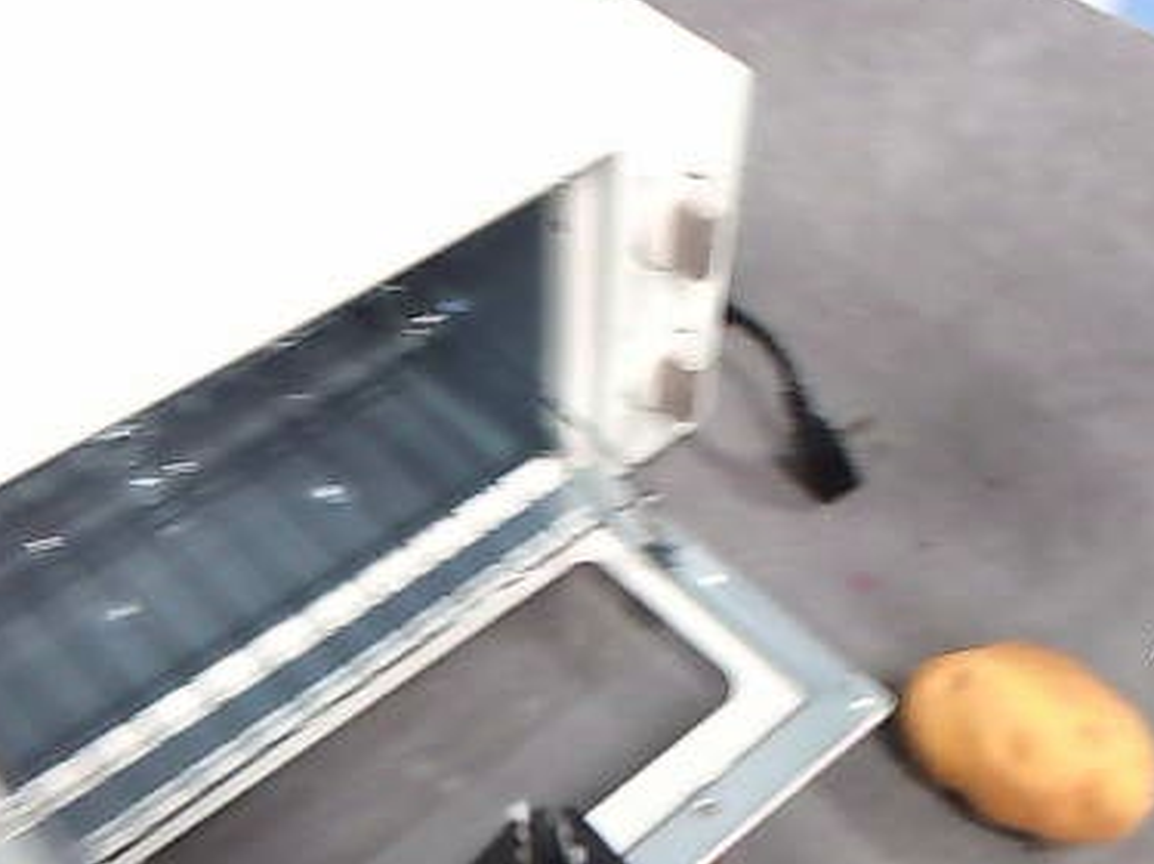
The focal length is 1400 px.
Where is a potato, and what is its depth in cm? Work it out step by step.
Position in the image: (1013, 726)
Endpoints: (980, 814), (1086, 670)
Size in pixels = √((1086 − 980)² + (814 − 670)²) = 179 px
Real size ≈ 6.6 cm
Depth = focal length × real size ÷ size in pixels = 1400 × 6.6 ÷ 179 = 51.6 cm
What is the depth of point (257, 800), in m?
0.545
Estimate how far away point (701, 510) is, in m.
0.635
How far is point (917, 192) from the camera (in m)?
0.772
